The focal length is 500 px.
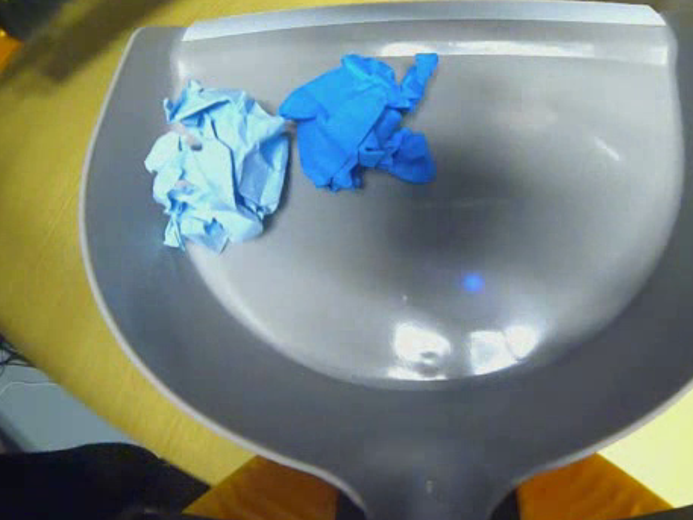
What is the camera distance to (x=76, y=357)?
23.4 centimetres

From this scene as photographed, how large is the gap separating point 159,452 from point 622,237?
0.764 ft

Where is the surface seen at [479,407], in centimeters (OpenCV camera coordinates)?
(3.6, 4.8, 12.8)

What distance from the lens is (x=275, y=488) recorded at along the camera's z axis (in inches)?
3.80

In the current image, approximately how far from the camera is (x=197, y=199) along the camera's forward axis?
15.8cm

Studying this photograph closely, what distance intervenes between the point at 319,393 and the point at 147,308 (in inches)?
2.23

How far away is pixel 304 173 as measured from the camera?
0.159 metres

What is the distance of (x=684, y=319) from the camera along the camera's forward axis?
0.346ft

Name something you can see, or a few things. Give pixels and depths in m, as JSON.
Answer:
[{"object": "grey dustpan", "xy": [473, 276], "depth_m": 0.149}]

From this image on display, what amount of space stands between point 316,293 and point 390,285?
0.024 metres

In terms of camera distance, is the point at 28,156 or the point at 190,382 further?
the point at 28,156

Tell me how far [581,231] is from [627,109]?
0.052 meters

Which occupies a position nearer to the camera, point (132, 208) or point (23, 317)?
point (132, 208)

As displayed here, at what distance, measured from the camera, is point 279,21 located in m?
0.154

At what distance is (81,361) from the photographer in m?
0.233

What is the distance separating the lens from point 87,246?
0.125 meters

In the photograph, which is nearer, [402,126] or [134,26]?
[402,126]

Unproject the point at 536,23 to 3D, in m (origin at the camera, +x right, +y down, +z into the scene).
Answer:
(0.063, -0.090, 0.137)
